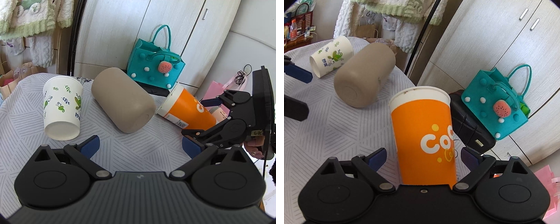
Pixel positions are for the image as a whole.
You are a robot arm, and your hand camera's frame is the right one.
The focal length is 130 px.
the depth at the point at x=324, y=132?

Approx. 14 centimetres

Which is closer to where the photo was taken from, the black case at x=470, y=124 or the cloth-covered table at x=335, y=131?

The cloth-covered table

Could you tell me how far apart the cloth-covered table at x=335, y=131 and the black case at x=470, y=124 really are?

Approx. 55 centimetres

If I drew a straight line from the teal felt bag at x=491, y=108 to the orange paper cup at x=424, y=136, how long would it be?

Approx. 47 centimetres

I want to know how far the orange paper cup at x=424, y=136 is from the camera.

Approx. 13 centimetres

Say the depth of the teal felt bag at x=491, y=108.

Approx. 49 centimetres

